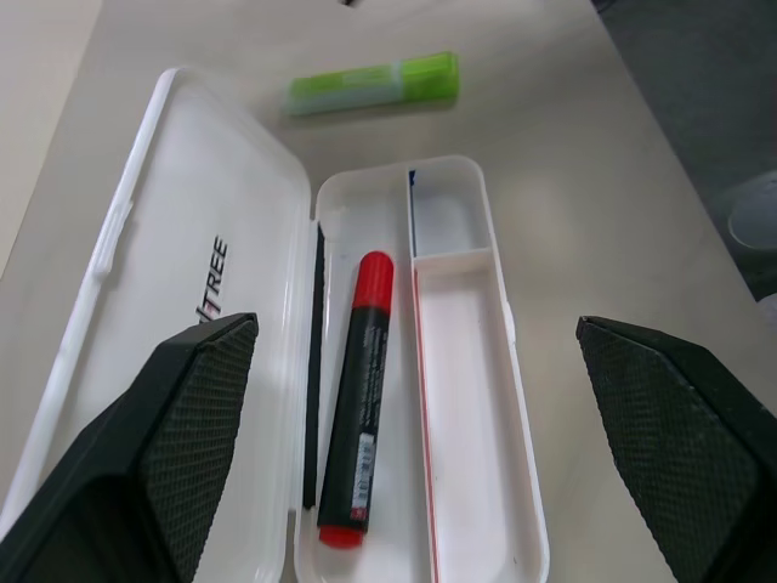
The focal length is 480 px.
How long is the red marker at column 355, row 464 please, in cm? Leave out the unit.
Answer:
11.7
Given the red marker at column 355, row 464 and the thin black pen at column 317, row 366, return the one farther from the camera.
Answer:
thin black pen
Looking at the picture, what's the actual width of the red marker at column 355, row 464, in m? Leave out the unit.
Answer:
0.017
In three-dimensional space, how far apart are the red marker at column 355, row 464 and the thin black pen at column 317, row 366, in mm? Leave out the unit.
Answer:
51
